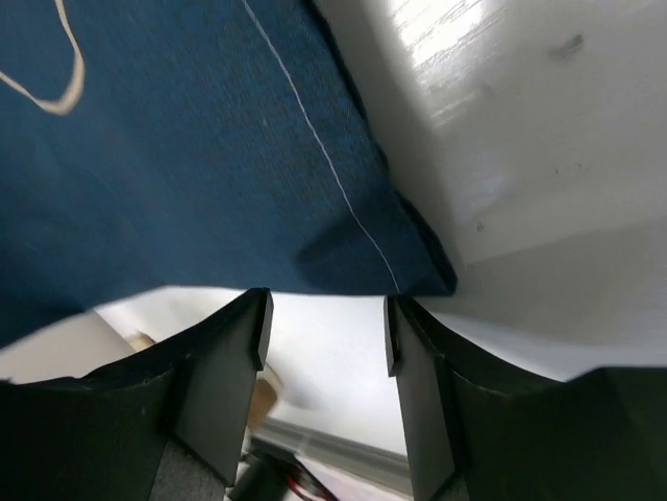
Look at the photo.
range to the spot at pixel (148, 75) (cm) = 14
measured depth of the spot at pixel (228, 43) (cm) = 11
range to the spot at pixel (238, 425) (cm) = 11
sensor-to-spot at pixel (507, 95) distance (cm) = 8
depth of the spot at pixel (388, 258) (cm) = 13
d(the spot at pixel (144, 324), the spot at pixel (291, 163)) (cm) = 41
